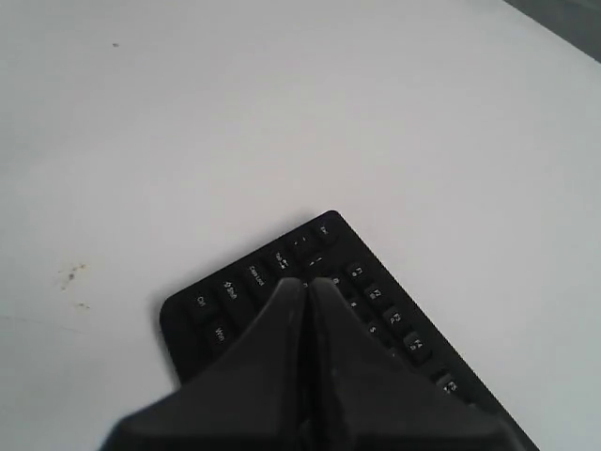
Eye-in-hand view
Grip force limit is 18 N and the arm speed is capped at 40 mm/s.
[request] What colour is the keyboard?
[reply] The keyboard is black.
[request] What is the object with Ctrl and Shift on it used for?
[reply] typing on a computer
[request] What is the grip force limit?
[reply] 18 N
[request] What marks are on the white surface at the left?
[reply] small brownish smudges
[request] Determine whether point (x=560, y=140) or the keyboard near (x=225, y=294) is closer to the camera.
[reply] The keyboard near (x=225, y=294).
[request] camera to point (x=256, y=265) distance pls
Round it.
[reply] About 31 centimeters.
